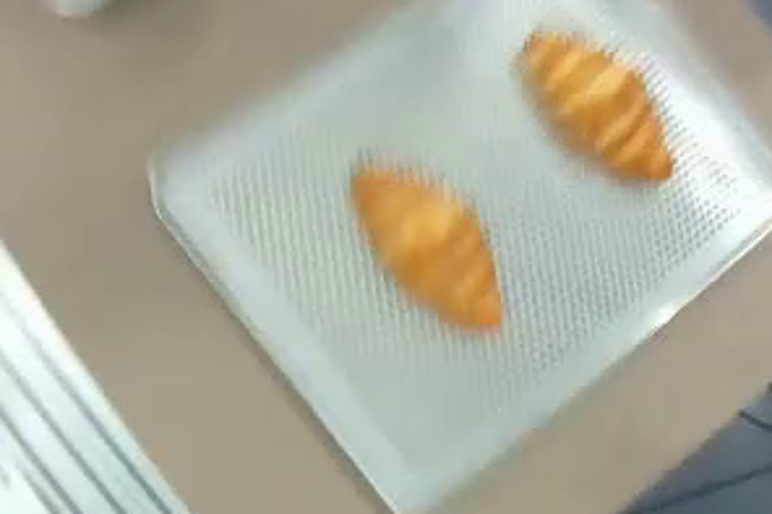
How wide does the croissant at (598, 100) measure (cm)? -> Just about 6.9 cm.
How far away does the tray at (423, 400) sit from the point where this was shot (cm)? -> It's 66.0 cm away.
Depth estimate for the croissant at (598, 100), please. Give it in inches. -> That's 25.7 in.
